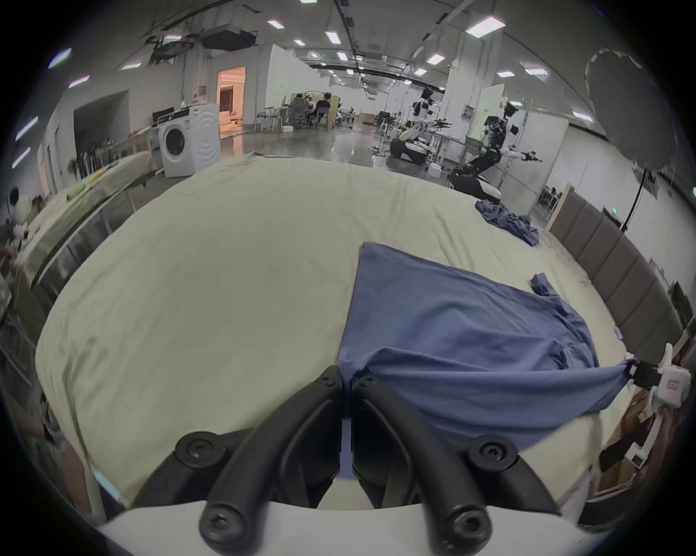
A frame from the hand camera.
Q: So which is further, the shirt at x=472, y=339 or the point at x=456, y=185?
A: The point at x=456, y=185, I'd say.
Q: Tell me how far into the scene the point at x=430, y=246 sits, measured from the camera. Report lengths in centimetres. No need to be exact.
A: Around 42cm.
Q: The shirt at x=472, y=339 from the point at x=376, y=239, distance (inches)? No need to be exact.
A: Just about 10in.
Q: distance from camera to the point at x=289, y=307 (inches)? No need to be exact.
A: 10in or so.
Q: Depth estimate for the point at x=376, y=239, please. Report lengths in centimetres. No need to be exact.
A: Close to 40cm.
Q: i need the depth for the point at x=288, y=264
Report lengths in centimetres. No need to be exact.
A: Looks like 31cm.
